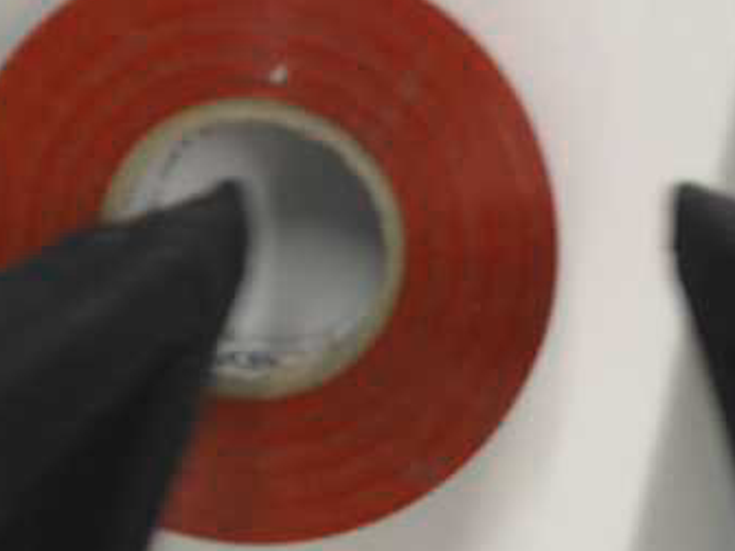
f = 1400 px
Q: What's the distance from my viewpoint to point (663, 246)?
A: From the viewpoint of this photo, point (663, 246) is 18.9 cm away.
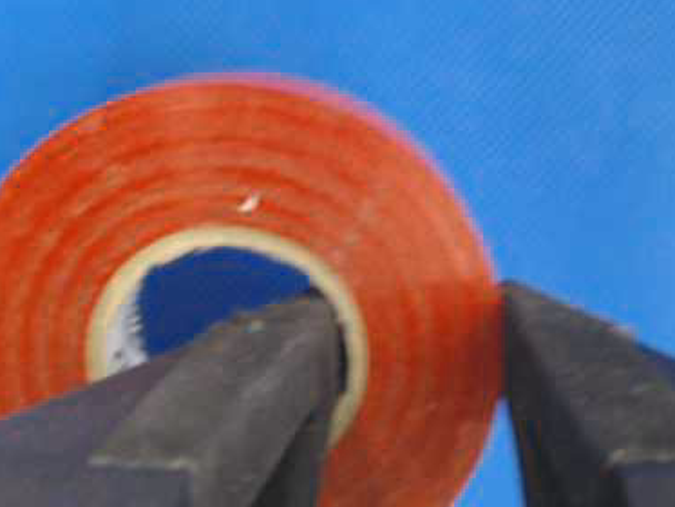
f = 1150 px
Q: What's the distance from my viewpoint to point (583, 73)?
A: From the viewpoint of this photo, point (583, 73) is 19.1 cm away.
